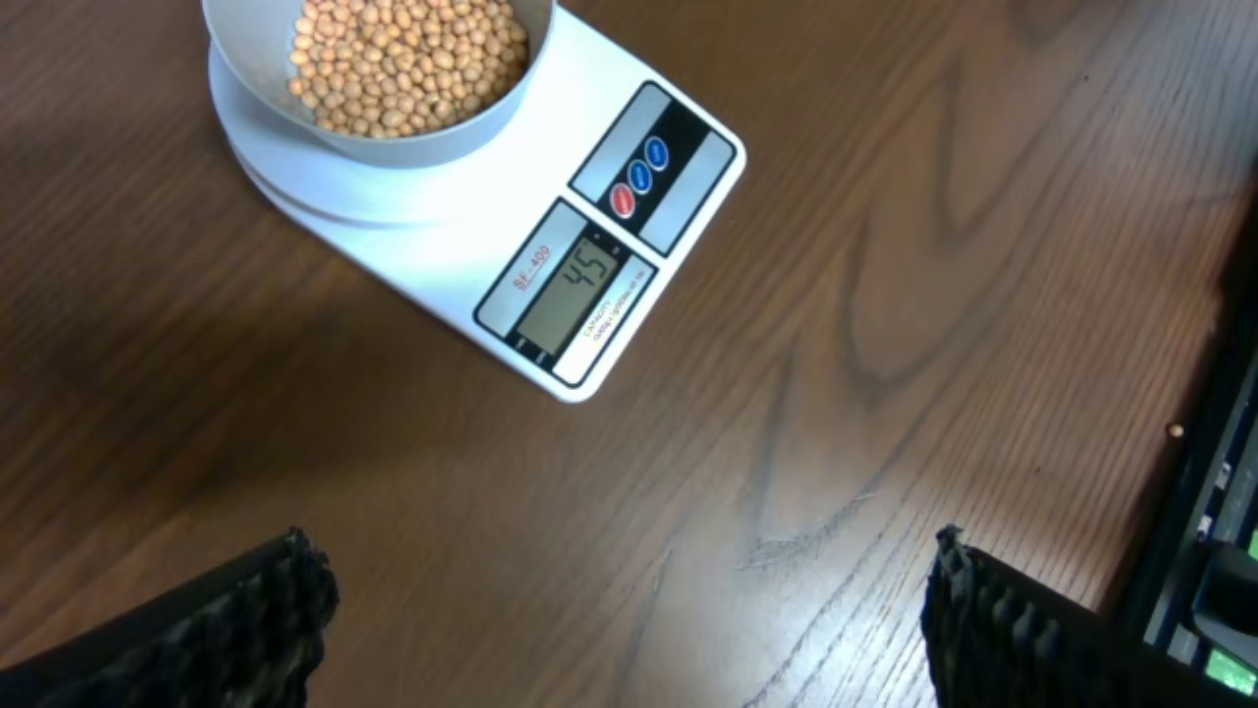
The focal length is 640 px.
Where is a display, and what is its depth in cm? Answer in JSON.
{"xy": [578, 282], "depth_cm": 28.1}
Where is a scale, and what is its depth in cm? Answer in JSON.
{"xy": [531, 236], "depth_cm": 27.7}
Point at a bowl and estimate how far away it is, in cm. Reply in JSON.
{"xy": [453, 140], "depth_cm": 22.5}
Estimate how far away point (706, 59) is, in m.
0.330
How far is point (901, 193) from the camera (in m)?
0.333
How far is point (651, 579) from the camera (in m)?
0.281
